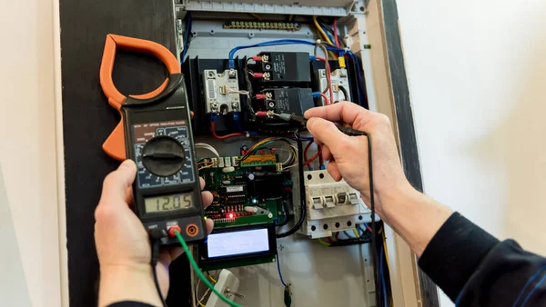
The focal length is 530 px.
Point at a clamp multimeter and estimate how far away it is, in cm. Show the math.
Pixel: (156, 145)
Endpoints: (129, 38), (176, 242)
Size in pixels = sqrt((176 - 129)^2 + (242 - 38)^2) = 209 px
True size ≈ 22.1 cm
Depth = focal length * true size / size in pixels = 530 * 22.1 / 209 = 56.0 cm
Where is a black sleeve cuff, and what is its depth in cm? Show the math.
Pixel: (455, 253)
Endpoints: (437, 284), (473, 223)
Size in pixels = sqrt((473 - 437)^2 + (284 - 223)^2) = 71 px
True size ≈ 7.4 cm
Depth = focal length * true size / size in pixels = 530 * 7.4 / 71 = 55.2 cm
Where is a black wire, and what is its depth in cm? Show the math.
Pixel: (300, 193)
Endpoints: (295, 232), (298, 133)
Size in pixels = sqrt((298 - 295)^2 + (232 - 133)^2) = 99 px
True size ≈ 14.8 cm
Depth = focal length * true size / size in pixels = 530 * 14.8 / 99 = 79.2 cm
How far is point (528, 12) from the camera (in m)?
0.907
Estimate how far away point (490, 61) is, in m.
0.888
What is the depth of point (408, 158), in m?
0.783
